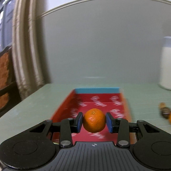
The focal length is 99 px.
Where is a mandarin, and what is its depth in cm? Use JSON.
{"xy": [94, 120], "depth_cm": 12.2}
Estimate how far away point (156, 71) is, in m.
0.495
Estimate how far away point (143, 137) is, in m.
0.064
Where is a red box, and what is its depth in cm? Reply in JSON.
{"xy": [102, 99], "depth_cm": 36.1}
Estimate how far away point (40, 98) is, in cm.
43.0
